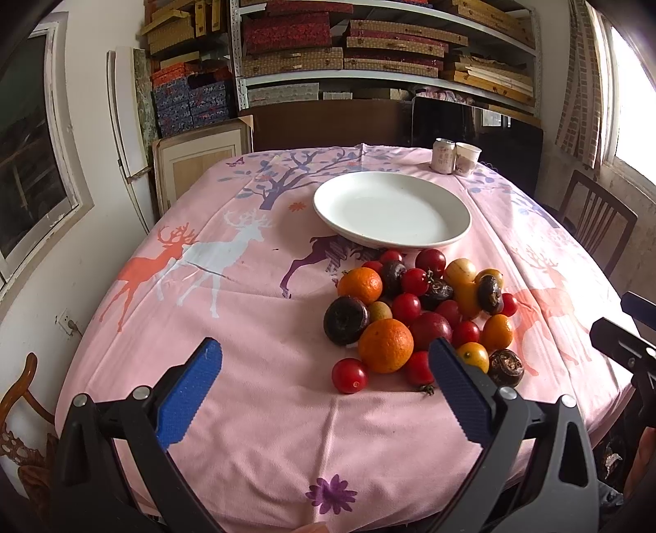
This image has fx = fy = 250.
**The large orange at [386, 345] width? Round it.**
4 cm

**Need the closer of the paper cup at [468, 154] and the red tomato at [349, 376] to the camera.**
the red tomato

**Quick check: how far is the red tomato at [349, 376] from the large orange at [386, 345]? Round it.**
4 cm

**The paper cup at [468, 154] to the white plate at [376, 210], how far? Round it.**
37 cm

